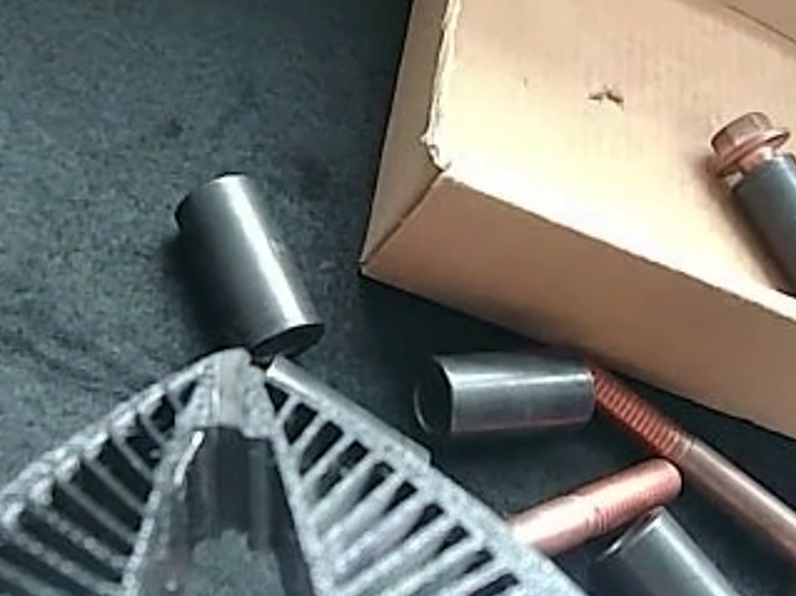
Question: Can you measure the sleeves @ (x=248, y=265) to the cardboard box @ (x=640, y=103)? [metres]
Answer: 0.139

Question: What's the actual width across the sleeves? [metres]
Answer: 0.018

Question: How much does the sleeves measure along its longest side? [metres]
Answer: 0.034

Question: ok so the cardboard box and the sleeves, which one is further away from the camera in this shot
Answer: cardboard box

